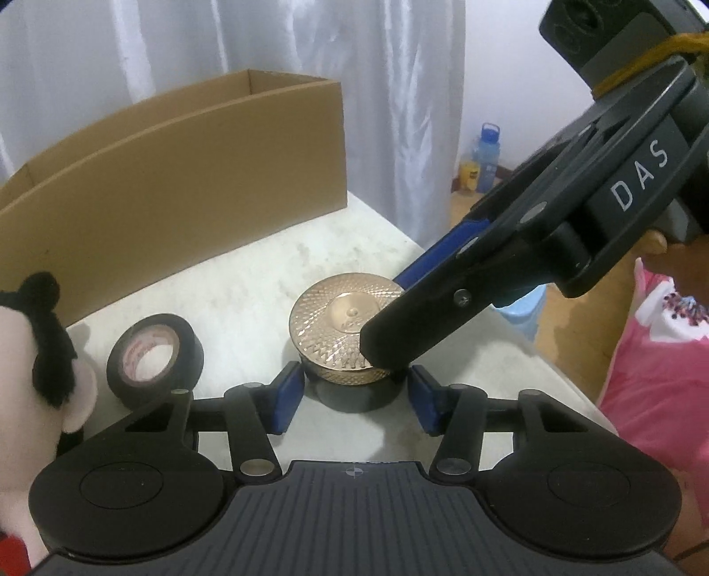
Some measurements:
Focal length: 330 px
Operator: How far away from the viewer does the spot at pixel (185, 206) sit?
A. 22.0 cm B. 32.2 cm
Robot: A
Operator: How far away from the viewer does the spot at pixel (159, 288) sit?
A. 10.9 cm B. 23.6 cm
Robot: B
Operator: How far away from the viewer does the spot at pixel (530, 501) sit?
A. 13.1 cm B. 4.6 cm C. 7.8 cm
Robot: B
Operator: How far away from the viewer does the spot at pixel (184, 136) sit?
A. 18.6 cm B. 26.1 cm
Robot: A
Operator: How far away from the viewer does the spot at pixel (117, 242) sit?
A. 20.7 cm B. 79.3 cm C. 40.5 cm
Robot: A
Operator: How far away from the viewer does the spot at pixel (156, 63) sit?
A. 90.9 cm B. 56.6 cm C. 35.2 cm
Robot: C
